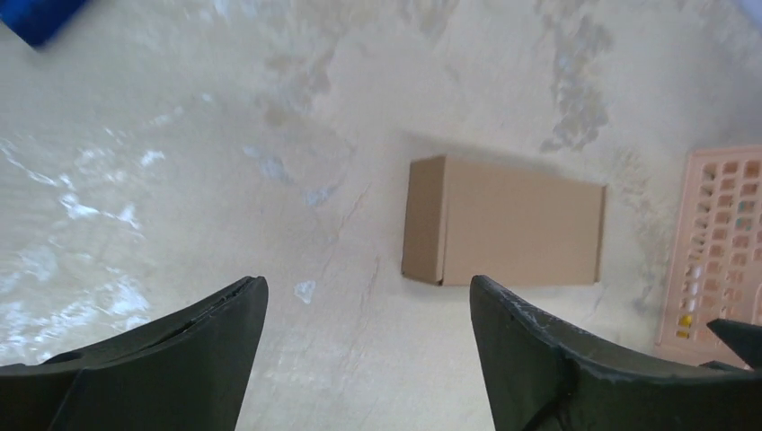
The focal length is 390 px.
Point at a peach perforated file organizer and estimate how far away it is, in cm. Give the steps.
Pixel: (715, 271)
Edge pixels: (704, 362), (741, 148)
Size in the image = sqrt((741 - 704)^2 + (362 - 148)^2) = 217 px
Actual size ≈ 25.7 cm
Depth = focal length * actual size / size in the image = 390 * 25.7 / 217 = 46.2 cm
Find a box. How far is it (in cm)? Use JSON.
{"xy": [503, 224], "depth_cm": 29.8}
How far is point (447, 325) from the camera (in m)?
0.341
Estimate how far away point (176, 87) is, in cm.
24.3
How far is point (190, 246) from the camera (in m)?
0.250
